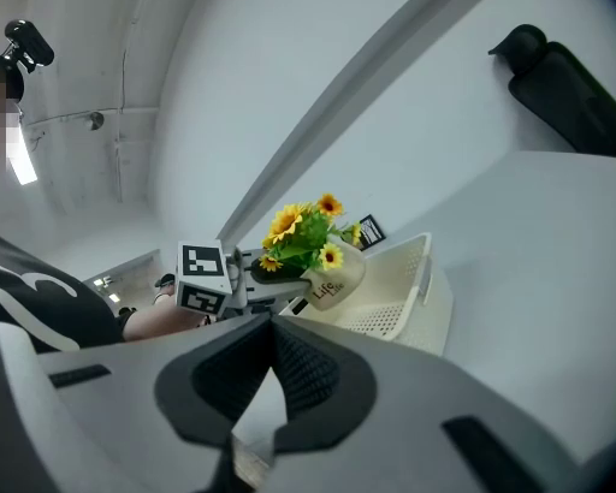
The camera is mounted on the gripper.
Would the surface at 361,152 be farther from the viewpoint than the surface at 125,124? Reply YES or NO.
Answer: NO
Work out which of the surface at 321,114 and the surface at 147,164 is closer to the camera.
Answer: surface at 321,114
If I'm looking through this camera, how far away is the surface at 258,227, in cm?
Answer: 135.1
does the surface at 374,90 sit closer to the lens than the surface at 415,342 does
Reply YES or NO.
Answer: NO
